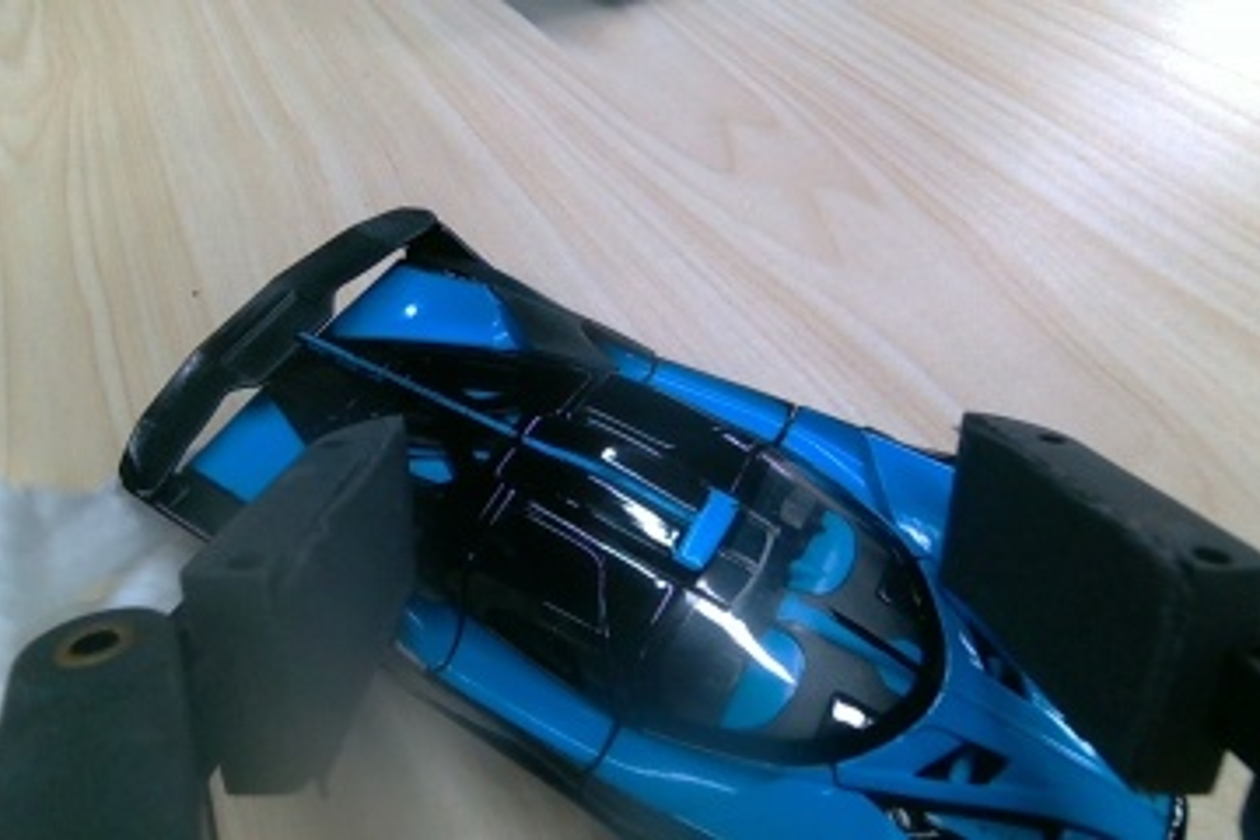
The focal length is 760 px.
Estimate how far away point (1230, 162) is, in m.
0.180
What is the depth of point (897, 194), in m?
0.184
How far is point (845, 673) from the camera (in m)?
0.094
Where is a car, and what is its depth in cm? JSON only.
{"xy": [687, 624], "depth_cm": 9.4}
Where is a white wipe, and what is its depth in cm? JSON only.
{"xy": [1, 558], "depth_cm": 14.0}
